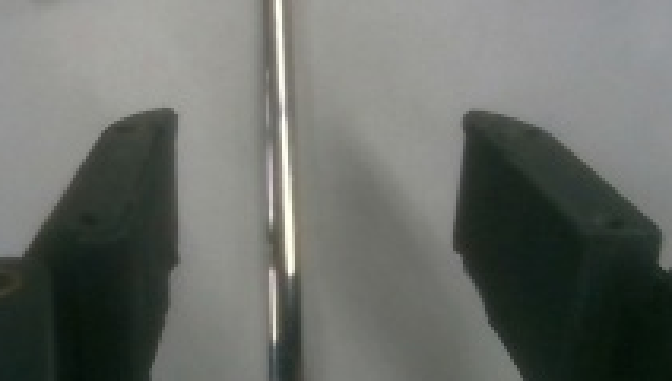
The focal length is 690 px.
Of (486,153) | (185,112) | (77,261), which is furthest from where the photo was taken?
(185,112)

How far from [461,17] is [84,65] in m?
0.079

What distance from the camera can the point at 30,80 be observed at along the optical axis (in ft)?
0.445

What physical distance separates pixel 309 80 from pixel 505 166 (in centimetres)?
6.3

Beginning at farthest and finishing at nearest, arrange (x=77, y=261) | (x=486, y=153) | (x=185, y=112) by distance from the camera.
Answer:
(x=185, y=112)
(x=486, y=153)
(x=77, y=261)

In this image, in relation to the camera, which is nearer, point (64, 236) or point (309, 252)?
point (64, 236)

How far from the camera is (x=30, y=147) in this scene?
0.135 meters

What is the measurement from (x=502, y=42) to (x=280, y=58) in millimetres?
45

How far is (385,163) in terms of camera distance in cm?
14.0

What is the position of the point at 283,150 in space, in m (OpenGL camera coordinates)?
(-0.011, 0.008, -0.139)

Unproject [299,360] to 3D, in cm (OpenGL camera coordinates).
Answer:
(-0.8, -3.2, -13.7)

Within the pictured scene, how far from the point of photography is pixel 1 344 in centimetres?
5.9

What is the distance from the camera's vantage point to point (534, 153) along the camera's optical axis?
0.086 metres

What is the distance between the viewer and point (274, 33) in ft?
0.455

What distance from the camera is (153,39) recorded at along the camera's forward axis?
0.138 meters

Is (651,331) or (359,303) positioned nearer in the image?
(651,331)

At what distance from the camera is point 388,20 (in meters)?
0.141

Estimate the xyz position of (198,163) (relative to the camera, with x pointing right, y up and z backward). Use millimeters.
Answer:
(-28, 6, -137)

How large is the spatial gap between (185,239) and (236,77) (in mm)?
34

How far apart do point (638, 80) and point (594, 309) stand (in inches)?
3.38

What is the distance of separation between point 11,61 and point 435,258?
0.096m

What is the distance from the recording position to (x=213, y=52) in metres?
0.138

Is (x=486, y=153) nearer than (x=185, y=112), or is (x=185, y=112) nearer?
(x=486, y=153)
